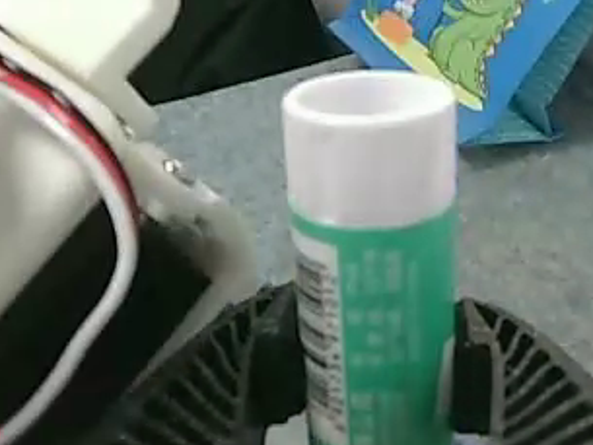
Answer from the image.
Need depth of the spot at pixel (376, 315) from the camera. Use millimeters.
~111 mm

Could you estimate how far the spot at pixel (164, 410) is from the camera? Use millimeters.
~102 mm

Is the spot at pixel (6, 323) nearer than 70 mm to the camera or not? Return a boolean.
false

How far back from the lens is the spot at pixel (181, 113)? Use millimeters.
~613 mm

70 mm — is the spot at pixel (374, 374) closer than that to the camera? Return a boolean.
false

